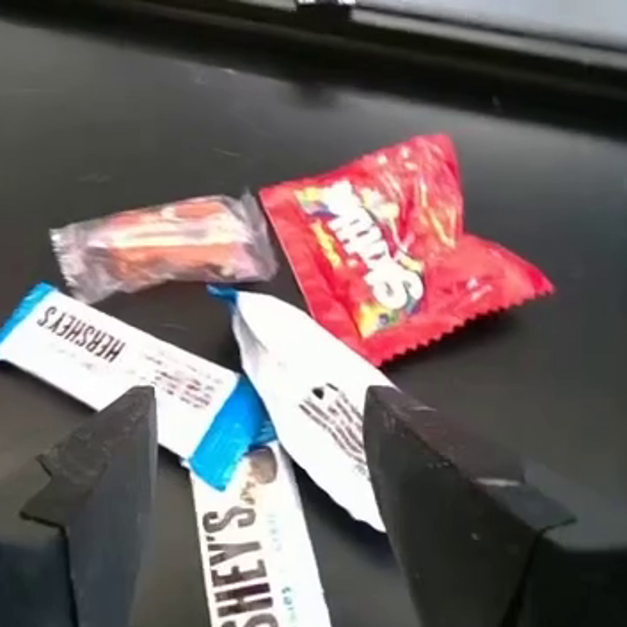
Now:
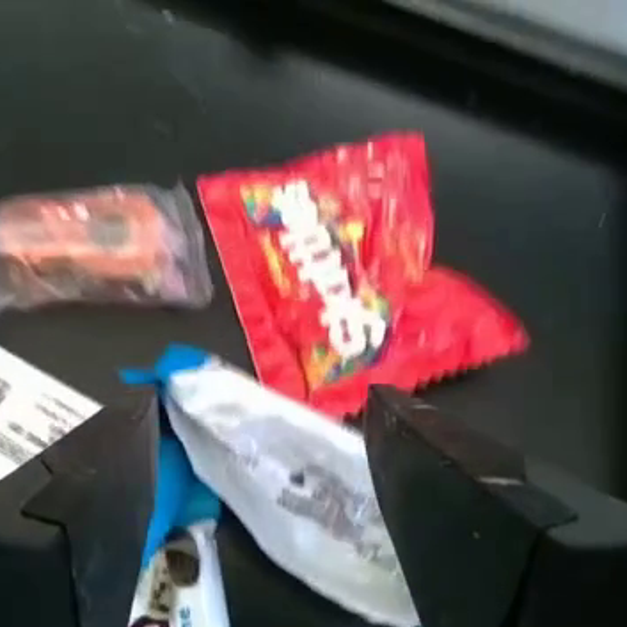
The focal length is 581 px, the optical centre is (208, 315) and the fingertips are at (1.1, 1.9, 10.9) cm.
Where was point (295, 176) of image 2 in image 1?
[340, 177]
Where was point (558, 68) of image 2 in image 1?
[572, 62]
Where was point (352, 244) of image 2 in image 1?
[390, 222]
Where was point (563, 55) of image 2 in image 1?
[574, 52]
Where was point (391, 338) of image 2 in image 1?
[429, 292]
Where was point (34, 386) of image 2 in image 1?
[141, 342]
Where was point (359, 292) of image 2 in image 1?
[398, 258]
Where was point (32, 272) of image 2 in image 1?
[136, 264]
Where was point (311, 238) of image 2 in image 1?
[355, 221]
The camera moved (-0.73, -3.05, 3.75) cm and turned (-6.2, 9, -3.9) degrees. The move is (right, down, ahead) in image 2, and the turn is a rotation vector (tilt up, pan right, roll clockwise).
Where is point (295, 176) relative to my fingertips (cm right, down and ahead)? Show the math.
Match in image 1: (340, 177)
Lens distortion: small
With the camera's turn undone = (340, 177) rotated by (6.2, -9, 3.9) degrees = (260, 119)
Parallax in y = 119 - 176 = -57 px
Pixels from centre = 119 - 315 = -196 px
Depth = (focal length * move down - pixels from centre * move ahead) / parallax = (581 * (-3.05) - (-196) * 3.75) / (-57) = (-1772.05 - (-735)) / (-57) = -1037.05 / (-57) = 18.2 cm
Right of the camera = (x - centre x) * depth / focal length = (295 - 208) * 18.2 / 581 = 2.7 cm
Down from the camera = (y - centre y) * depth / focal length = (176 - 315) * 18.2 / 581 = -4.4 cm
Offset = (right, down, depth) - fingertips = (2.7, -4.4, 18.2) - (1.1, 1.9, 10.9) = (1.6, -6.3, 7.3) cm
Is that point where the fingertips would close? no
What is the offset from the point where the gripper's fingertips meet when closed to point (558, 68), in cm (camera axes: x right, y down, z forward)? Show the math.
Match in image 1: (572, 62)
Lens distortion: small
With the camera's turn undone = (572, 62) rotated by (6.2, -9, 3.9) degrees = (487, 31)
Parallax in x = 487 - 558 = -71 px
Pixels from centre = 487 - 208 = 279 px
Depth = (focal length * move right - pixels from centre * move ahead) / parallax = (581 * (-0.73) - 279 * 3.75) / (-71) = (-424.13 - 1046.25) / (-71) = -1470.38 / (-71) = 20.7 cm
Right of the camera: about 12.6 cm
Down from the camera: about -8.9 cm
Offset = (right, down, depth) - fingertips = (12.6, -8.9, 20.7) - (1.1, 1.9, 10.9) = (11.5, -10.8, 9.8) cm
Is that point where the fingertips would close? no
